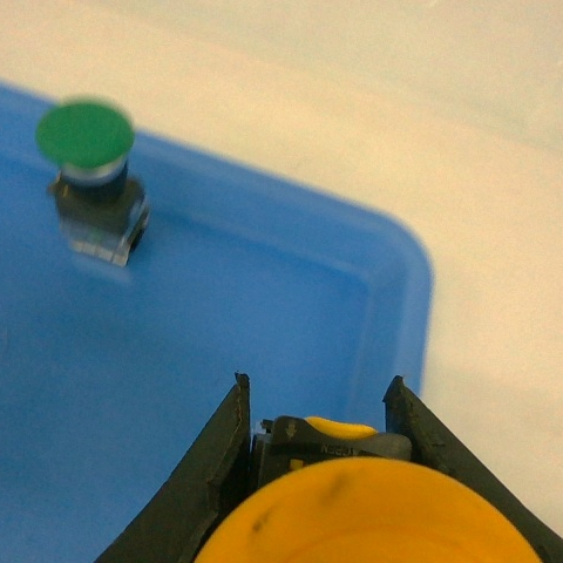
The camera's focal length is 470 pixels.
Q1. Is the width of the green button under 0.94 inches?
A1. no

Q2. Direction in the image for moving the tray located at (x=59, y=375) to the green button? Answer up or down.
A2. up

